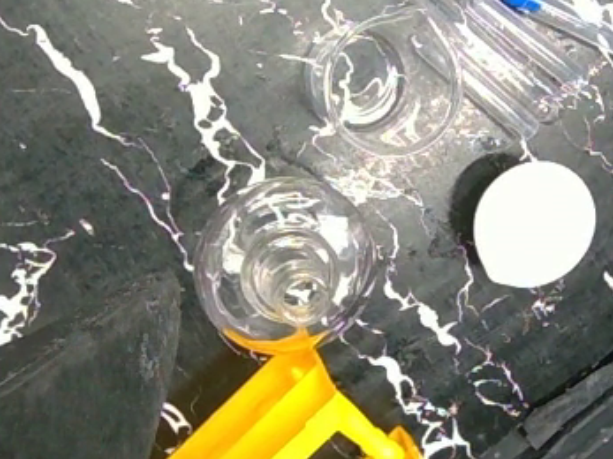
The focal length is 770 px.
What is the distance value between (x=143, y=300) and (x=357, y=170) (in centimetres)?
24.9

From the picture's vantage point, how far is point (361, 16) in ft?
1.181

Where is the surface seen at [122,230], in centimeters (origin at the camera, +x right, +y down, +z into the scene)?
(-8.3, 0.0, 36.8)

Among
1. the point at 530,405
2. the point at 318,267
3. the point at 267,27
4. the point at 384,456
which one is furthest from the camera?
the point at 530,405

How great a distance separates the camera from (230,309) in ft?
1.058

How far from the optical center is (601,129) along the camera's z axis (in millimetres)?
392

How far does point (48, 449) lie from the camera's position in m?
0.104

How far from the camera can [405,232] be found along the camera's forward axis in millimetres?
389

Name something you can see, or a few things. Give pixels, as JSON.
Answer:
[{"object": "glass flask", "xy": [283, 256]}]

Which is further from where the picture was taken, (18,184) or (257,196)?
(18,184)

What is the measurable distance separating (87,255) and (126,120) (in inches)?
2.55

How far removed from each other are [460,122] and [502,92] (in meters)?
0.026

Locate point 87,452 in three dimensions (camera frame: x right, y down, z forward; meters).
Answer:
(-0.031, 0.032, 0.115)

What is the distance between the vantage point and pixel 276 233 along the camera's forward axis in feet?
1.054

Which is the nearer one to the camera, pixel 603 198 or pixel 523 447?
pixel 603 198

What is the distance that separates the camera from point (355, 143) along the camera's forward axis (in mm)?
374

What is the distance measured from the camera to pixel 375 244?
15.29 inches

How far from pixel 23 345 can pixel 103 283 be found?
26.7 cm
